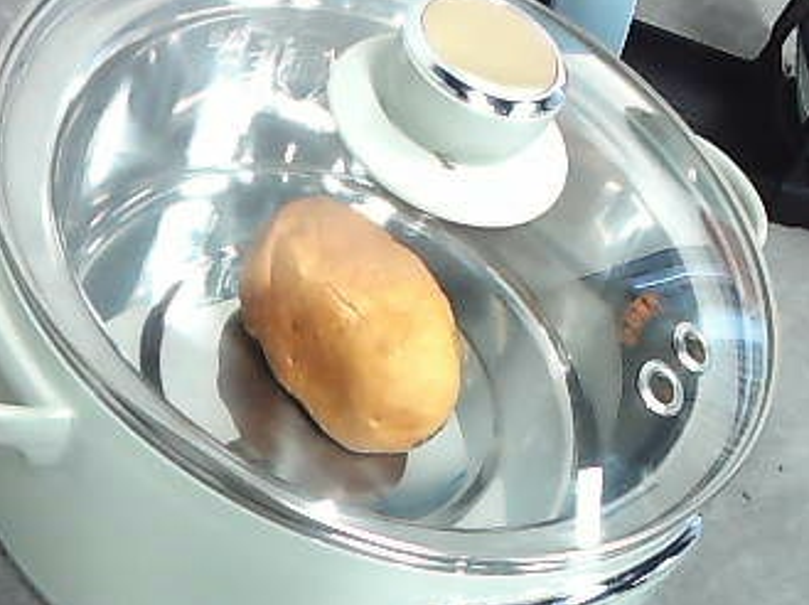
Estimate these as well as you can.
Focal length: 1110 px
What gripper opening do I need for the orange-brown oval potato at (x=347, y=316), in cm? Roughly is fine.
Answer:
That'd be about 9 centimetres.
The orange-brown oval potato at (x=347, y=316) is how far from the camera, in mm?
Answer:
Somewhere near 353 millimetres.
